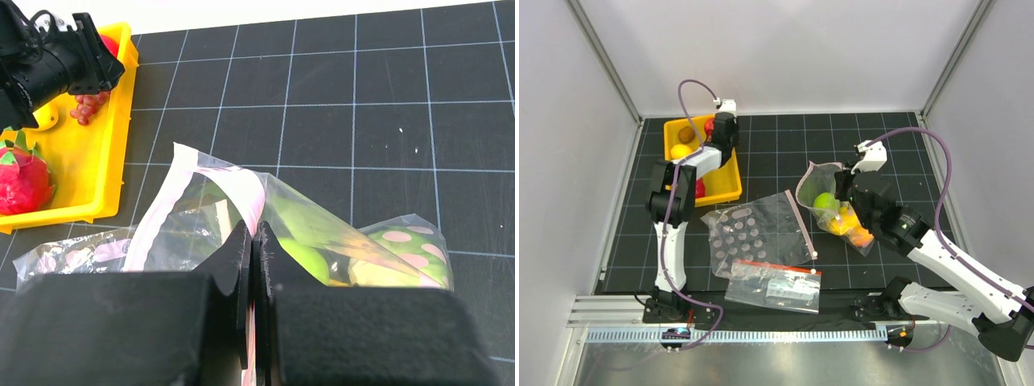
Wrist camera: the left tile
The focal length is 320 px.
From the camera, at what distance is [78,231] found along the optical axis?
1.586ft

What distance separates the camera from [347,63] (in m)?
0.506

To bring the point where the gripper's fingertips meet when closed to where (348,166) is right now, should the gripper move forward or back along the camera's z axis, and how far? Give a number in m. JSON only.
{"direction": "forward", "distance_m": 0.288}

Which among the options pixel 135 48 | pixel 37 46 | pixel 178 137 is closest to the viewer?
pixel 37 46

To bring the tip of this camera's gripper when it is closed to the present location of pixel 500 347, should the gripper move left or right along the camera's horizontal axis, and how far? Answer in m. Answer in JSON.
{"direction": "right", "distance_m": 0.027}

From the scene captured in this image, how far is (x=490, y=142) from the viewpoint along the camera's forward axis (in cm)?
41.0

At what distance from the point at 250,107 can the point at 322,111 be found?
11.6cm

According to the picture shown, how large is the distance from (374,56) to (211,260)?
0.510 m

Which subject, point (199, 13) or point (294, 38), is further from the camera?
point (199, 13)

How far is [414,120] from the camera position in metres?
0.444

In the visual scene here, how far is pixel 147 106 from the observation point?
55.8 centimetres

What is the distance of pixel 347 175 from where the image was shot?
0.432 meters

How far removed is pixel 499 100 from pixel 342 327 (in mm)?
531

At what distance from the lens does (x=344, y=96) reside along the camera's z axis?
0.483m

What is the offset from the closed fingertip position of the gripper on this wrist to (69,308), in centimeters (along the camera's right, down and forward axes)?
(-1.7, -0.6, -11.7)

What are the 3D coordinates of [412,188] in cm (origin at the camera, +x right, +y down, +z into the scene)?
(19.9, -0.5, 40.7)

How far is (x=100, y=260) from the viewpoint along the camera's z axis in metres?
0.452

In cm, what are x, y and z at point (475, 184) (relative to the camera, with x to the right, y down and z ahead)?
(27.3, -1.0, 39.3)

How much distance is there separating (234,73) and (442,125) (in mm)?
337

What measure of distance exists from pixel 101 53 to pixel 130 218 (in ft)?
0.782

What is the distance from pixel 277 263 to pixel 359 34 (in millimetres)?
541

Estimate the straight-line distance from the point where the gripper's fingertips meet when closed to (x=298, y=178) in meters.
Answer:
0.304

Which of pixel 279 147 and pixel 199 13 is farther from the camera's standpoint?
pixel 199 13

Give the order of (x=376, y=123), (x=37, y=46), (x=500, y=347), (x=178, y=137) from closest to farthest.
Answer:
(x=500, y=347) → (x=37, y=46) → (x=376, y=123) → (x=178, y=137)

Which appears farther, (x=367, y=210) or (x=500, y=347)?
(x=367, y=210)

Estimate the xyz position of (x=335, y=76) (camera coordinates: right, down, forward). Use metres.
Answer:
(0.122, -0.186, 0.501)

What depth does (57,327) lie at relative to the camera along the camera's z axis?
31 millimetres
